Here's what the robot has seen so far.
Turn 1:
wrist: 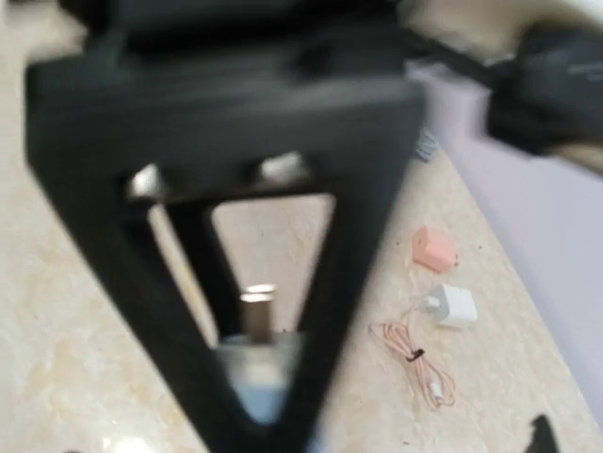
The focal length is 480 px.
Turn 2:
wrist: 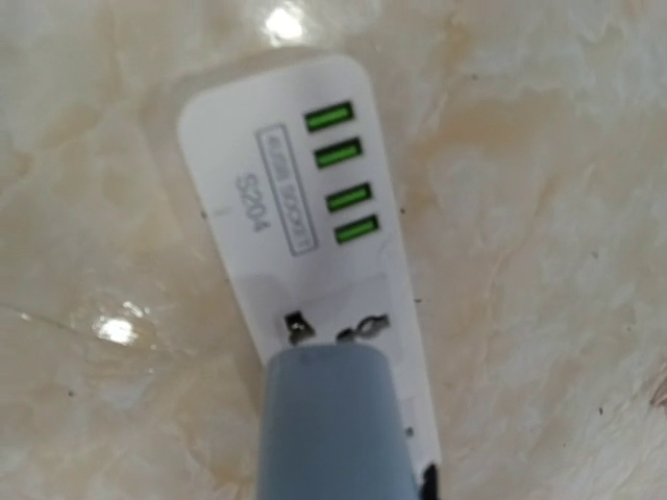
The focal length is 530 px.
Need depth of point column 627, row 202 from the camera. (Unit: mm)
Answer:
217 mm
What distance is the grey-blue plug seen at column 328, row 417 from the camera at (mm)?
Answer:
88 mm
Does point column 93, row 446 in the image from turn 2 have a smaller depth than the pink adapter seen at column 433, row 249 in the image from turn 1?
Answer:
yes
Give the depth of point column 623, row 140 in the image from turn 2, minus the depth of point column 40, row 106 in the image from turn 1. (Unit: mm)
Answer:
140 mm
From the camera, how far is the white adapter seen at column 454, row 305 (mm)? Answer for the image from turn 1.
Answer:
487 mm
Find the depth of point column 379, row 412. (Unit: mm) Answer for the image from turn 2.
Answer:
91 mm
